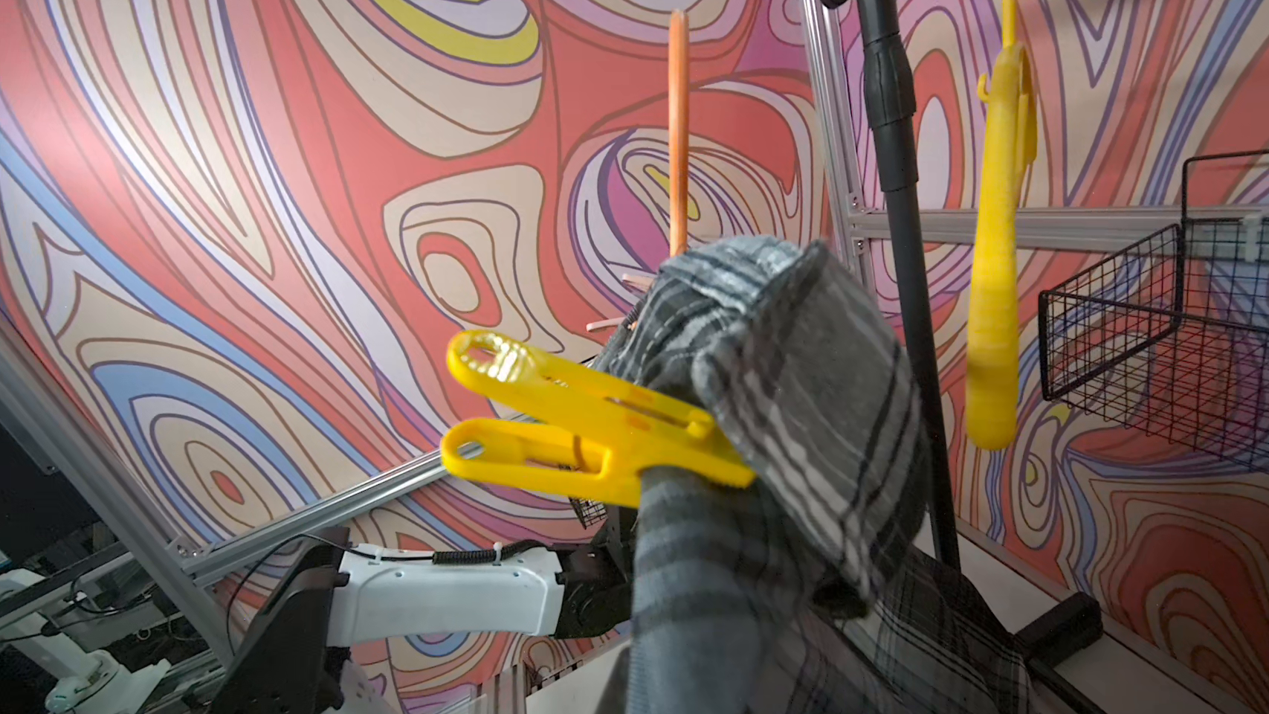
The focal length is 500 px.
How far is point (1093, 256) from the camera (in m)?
0.512
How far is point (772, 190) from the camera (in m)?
0.753
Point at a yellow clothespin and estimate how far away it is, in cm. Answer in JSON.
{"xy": [614, 430], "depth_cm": 8.5}
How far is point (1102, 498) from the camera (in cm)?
59.7
